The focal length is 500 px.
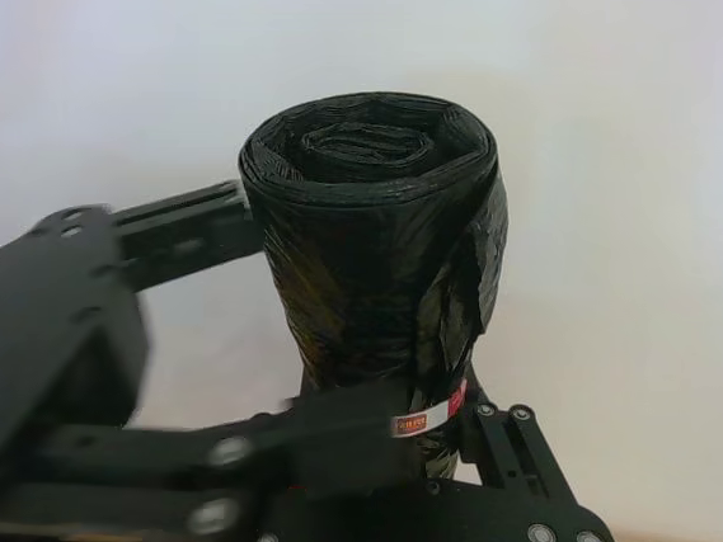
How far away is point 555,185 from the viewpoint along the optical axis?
215mm

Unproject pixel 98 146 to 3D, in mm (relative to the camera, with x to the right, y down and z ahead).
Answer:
(-141, -67, 267)

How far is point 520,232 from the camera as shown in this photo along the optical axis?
229 mm

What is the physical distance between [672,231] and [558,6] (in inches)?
4.13

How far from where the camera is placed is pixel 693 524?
0.280 metres

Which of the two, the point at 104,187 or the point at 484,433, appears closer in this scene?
the point at 484,433

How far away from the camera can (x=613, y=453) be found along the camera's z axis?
0.273m

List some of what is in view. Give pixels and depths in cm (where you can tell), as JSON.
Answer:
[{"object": "roll", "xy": [374, 246], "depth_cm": 9.9}, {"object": "small red-and-white label", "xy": [428, 416]}]

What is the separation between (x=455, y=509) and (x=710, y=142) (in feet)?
0.580

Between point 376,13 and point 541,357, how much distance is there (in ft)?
0.598

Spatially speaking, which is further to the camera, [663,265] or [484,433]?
[663,265]

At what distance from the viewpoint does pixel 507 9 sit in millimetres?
191

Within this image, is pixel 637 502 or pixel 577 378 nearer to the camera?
pixel 577 378

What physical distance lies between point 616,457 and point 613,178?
16.1 cm

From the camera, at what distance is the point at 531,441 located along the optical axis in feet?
0.462

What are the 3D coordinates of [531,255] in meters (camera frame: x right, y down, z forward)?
(0.080, -0.007, 0.233)

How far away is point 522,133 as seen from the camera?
21.0cm

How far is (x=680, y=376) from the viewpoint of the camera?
0.240 meters
